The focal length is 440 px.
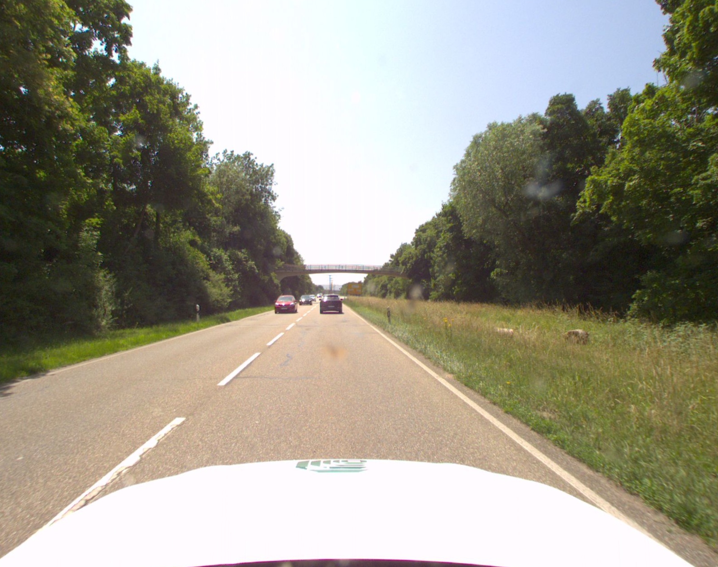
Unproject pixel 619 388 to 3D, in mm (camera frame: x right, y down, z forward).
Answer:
(3748, 1518, 6648)

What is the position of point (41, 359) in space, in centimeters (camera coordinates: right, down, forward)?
(-685, 162, 882)

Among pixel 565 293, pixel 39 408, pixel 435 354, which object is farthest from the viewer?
pixel 565 293

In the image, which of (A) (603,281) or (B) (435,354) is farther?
(A) (603,281)

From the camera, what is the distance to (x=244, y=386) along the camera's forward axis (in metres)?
7.08

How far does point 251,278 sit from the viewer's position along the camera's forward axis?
52.9 metres

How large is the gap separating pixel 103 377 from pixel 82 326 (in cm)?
1092

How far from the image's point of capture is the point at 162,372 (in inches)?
327

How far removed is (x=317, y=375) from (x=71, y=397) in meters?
4.02

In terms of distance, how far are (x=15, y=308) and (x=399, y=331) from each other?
12880mm

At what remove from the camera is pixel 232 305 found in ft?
126

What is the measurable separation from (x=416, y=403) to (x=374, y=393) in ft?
2.63

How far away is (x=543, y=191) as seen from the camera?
29990 mm

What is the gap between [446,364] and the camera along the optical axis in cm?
884

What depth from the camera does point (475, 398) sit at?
21.0 ft

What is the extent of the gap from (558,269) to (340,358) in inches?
994

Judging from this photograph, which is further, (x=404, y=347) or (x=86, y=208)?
(x=86, y=208)

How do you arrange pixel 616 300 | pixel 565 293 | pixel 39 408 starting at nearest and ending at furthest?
pixel 39 408 → pixel 616 300 → pixel 565 293

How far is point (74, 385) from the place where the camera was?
702cm

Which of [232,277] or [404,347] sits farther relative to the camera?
[232,277]

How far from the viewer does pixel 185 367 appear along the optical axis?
8900 millimetres

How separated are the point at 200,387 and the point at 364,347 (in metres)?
6.01

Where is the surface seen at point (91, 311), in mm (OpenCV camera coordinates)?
(-11571, 1196, 17904)
